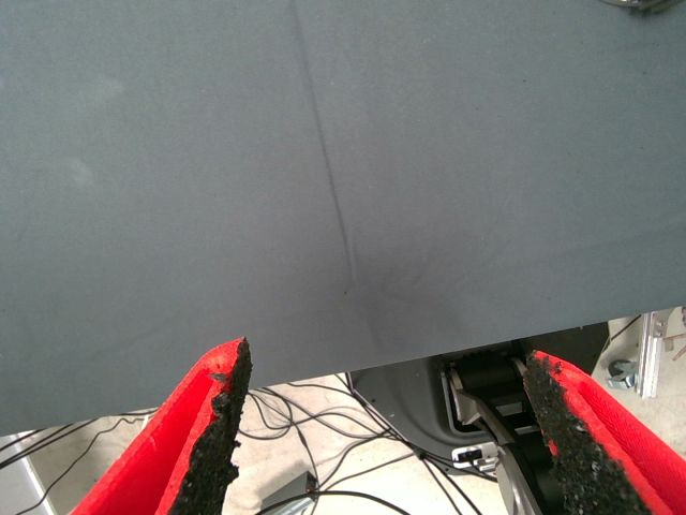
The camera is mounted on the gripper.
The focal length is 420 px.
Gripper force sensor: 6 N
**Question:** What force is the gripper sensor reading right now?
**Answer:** The gripper force sensor reads 6 N.

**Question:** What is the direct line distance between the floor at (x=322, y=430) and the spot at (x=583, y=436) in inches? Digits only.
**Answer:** 55.2

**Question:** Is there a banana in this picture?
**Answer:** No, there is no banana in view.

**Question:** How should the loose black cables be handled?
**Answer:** Gently, without snagging or pulling them.

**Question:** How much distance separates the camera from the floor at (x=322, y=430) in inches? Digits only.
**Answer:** 53.9

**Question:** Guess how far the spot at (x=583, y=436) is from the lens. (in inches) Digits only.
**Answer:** 2.9

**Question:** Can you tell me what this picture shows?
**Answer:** Two red gripper fingers with worn black pads hover near the edge of a plain dark grey surface, with black cables and some equipment on the pale floor below.

